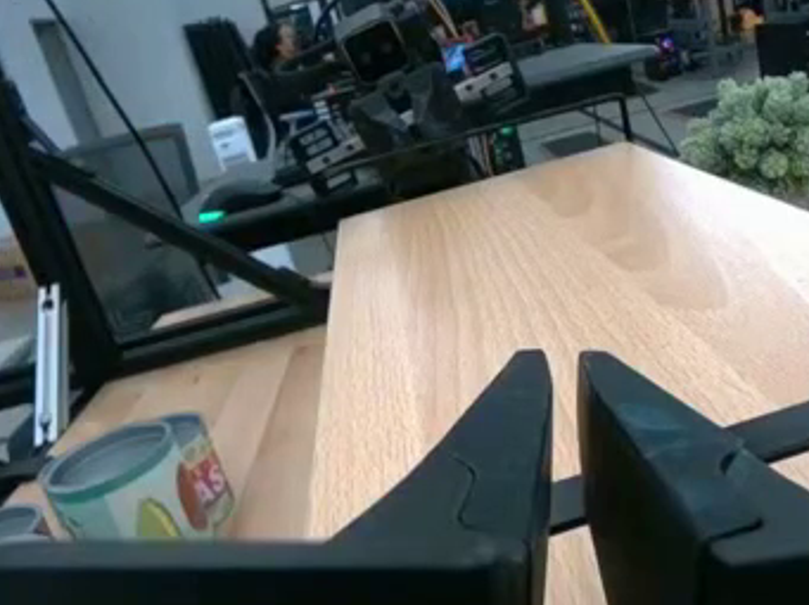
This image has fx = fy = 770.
Estimate the sideways and vertical offset of the can seen at (110,487) from the gripper's line of sight. Tell me briefly. Answer: Slide 7.9 in left and 7.3 in down.
how far ahead of the gripper tips is the can seen at (110,487) along its axis
Tell me briefly. Answer: 8.4 in forward.
